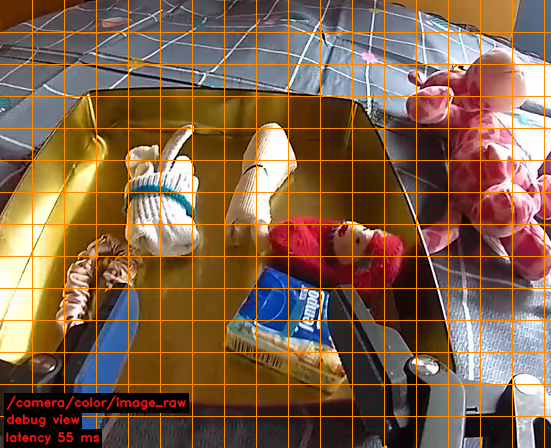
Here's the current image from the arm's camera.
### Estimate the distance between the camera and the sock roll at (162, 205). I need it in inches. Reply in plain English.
It's about 9.5in away.

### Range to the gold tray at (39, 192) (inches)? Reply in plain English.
Maybe 9.9in.

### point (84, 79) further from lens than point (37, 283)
yep

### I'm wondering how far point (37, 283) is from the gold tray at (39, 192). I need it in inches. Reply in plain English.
Somewhere around 2.9in.

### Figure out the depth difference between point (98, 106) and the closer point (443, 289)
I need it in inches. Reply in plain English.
Approximately 2.2in.

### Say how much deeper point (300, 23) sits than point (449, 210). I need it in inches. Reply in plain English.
That's about 10.3in.

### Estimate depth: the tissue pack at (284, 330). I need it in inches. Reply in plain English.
Around 8.2in.

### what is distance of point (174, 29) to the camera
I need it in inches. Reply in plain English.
22.4in, roughly.

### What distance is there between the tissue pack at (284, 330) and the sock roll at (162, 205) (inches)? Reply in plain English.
Around 4.5in.

